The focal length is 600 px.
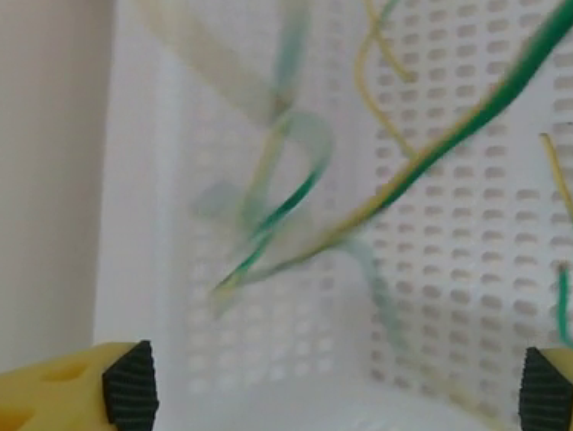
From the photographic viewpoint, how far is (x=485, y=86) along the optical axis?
260 mm

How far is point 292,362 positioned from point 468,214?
11.5 centimetres

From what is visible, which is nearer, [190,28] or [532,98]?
[532,98]

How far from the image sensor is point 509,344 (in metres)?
0.26

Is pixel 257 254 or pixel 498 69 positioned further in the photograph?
pixel 257 254

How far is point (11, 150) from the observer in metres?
0.58

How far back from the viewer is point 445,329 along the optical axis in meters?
0.28

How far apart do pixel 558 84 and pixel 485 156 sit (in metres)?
0.04

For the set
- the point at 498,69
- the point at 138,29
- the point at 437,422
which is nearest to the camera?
the point at 498,69

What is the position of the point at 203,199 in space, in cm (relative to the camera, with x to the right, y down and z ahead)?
(-3.7, -0.8, 27.8)

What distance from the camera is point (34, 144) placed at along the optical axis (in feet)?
1.93

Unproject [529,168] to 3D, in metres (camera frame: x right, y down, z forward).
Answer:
(0.103, -0.020, 0.247)

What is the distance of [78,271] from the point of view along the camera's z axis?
24.89 inches

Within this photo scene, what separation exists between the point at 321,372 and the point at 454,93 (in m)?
0.16

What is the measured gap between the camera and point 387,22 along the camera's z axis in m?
0.30

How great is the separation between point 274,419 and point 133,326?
245mm

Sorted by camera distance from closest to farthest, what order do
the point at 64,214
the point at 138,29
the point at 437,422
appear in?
the point at 437,422 → the point at 138,29 → the point at 64,214

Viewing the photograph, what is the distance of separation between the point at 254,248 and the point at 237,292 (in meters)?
0.02

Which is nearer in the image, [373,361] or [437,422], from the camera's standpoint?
[437,422]

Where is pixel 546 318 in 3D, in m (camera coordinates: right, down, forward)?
(0.107, 0.042, 0.245)

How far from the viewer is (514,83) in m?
0.25

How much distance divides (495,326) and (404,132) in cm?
10.1

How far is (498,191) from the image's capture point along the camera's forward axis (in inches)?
10.15
